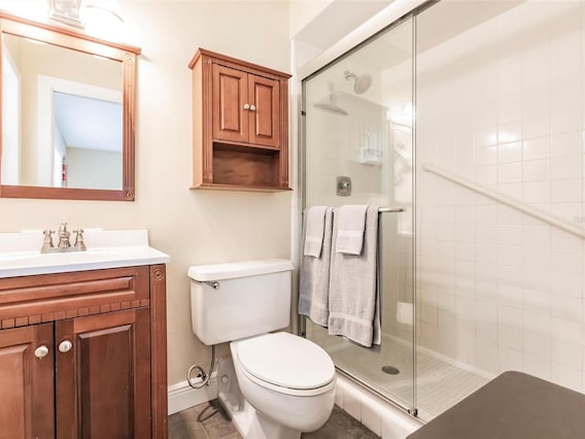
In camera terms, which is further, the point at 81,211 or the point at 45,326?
the point at 81,211

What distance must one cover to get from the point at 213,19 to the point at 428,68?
145 centimetres

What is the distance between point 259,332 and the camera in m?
1.53

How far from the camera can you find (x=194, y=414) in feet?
4.91

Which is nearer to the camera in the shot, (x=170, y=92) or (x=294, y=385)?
(x=294, y=385)

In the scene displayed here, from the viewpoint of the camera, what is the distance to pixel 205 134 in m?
1.48

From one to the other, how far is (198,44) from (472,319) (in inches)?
90.1

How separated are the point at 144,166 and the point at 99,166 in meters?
0.19

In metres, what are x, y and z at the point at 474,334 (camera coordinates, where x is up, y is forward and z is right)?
(-0.72, 1.94, 1.13)

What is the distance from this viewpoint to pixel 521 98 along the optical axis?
70.1 inches

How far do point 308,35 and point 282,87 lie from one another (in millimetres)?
474

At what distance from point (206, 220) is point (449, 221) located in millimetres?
1573

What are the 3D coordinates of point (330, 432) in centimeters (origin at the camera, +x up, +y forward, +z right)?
(-98, 140, 17)

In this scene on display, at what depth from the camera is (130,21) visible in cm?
142

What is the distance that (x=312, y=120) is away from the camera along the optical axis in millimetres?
1903

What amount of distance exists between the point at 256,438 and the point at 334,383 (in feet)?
1.49

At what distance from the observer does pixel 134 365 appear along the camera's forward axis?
100cm

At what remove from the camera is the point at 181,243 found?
1541 mm

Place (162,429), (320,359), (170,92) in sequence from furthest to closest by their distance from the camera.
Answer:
(170,92) → (320,359) → (162,429)

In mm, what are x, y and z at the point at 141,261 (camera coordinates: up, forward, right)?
(-142, 1015, -515)

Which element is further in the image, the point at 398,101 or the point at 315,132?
the point at 315,132

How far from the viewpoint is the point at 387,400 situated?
1.43 metres

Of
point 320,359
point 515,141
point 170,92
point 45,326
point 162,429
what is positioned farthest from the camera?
point 515,141
